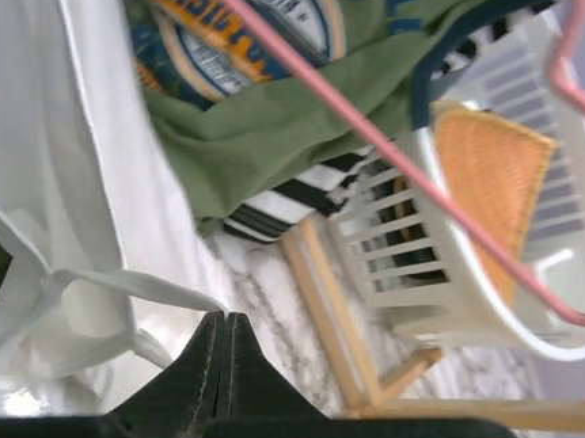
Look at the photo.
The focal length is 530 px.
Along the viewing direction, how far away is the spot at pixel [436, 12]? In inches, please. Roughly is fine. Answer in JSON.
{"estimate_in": 17}
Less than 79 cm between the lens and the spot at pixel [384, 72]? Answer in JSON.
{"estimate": true}
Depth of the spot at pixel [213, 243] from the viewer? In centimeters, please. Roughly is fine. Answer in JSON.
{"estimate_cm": 47}
